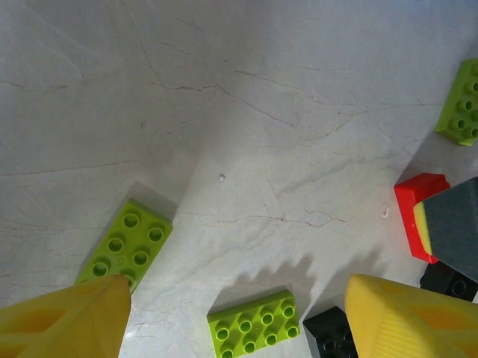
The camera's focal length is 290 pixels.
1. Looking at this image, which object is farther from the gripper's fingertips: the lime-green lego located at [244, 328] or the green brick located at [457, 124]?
the green brick
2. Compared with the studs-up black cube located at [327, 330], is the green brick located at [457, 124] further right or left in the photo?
right
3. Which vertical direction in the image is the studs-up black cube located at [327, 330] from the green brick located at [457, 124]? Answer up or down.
down
